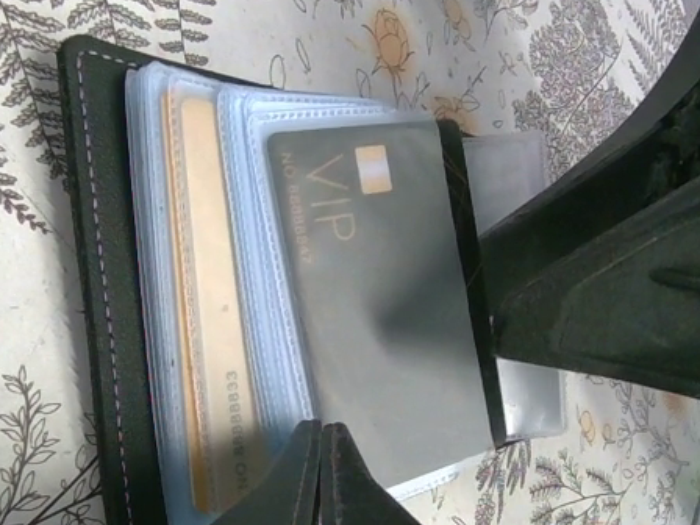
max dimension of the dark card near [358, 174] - 8.3 centimetres
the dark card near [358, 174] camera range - 15.2 centimetres
